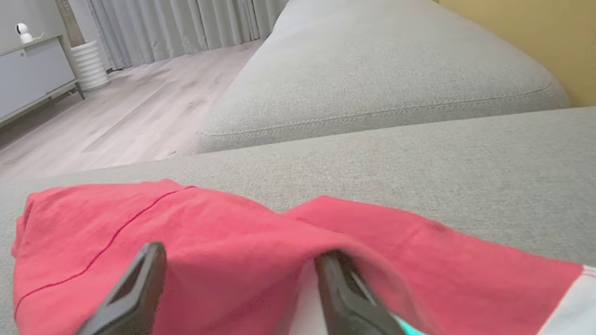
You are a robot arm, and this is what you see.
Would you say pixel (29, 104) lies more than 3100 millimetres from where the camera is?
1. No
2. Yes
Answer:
1
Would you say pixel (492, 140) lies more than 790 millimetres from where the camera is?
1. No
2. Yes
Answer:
1
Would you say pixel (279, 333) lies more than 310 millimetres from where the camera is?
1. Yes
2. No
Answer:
2
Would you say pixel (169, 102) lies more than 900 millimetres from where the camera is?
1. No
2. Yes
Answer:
2
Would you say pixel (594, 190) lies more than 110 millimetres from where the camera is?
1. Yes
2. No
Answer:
1
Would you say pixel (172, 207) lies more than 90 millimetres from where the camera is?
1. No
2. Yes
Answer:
2
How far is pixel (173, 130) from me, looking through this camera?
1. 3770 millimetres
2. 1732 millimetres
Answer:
2
